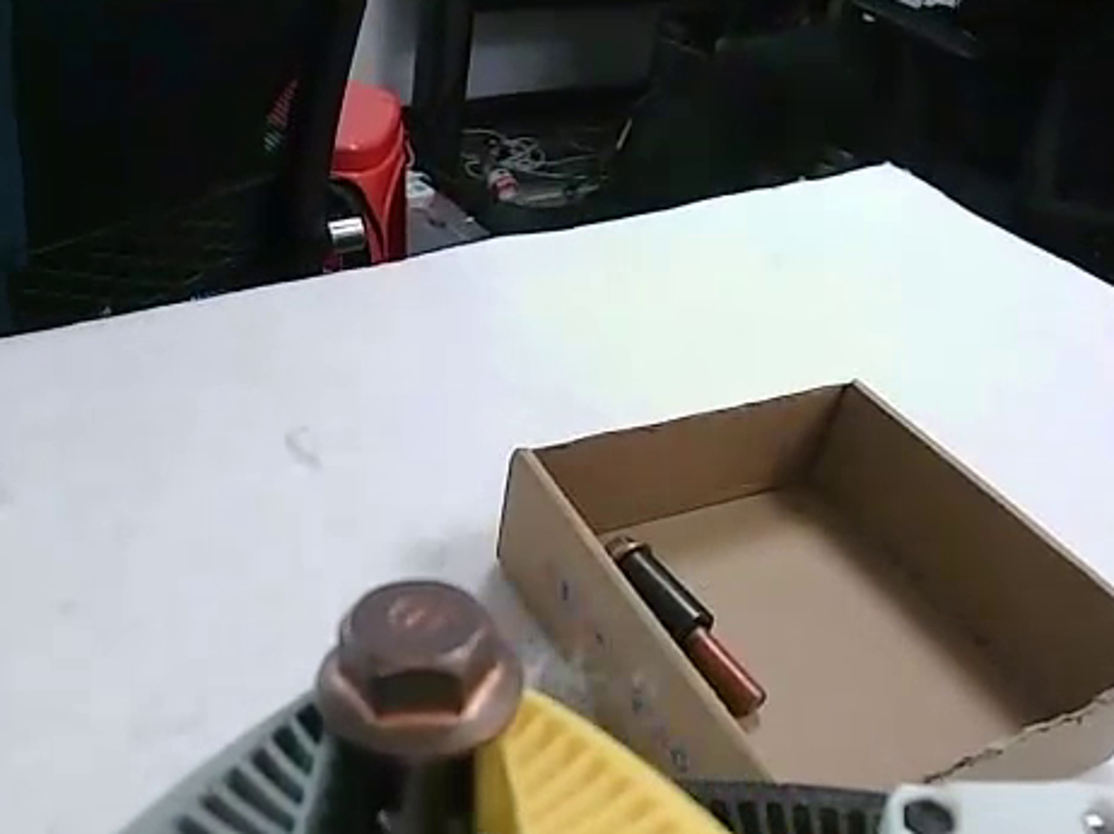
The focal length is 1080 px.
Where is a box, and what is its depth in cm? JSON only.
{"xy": [924, 635], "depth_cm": 41.5}
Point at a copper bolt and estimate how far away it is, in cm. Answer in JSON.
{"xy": [420, 683], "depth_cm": 10.5}
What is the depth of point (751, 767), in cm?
29.7
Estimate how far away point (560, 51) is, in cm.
251.0
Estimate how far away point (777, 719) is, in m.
0.375
